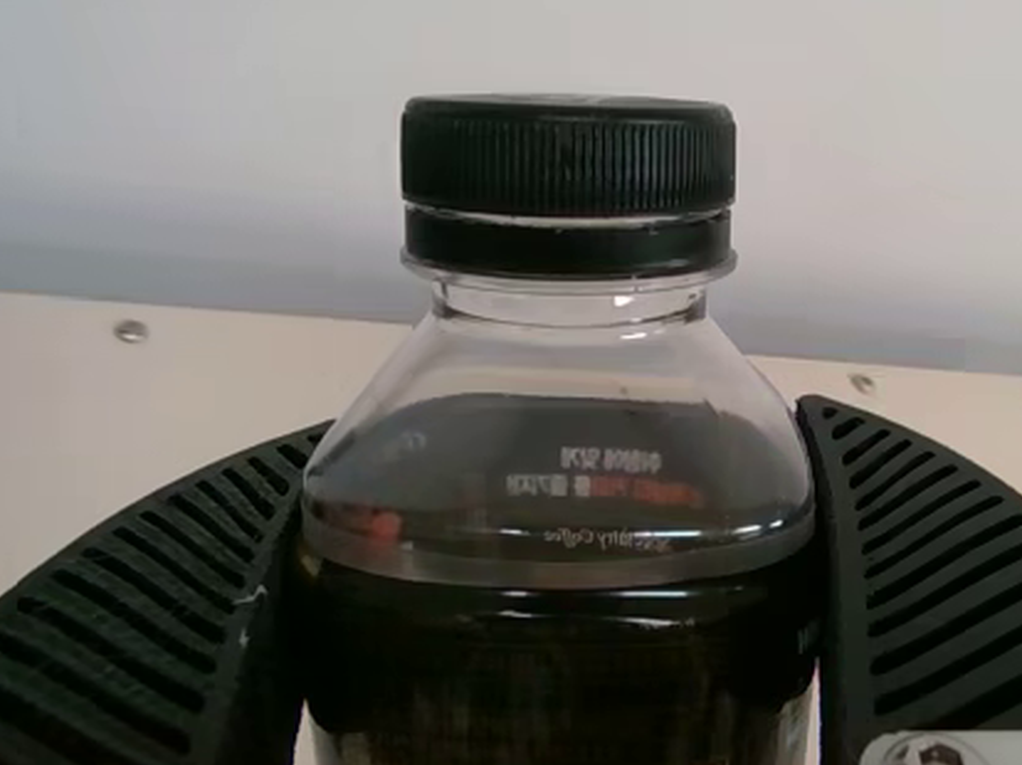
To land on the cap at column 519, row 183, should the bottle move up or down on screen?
up

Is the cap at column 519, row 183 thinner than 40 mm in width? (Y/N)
Y

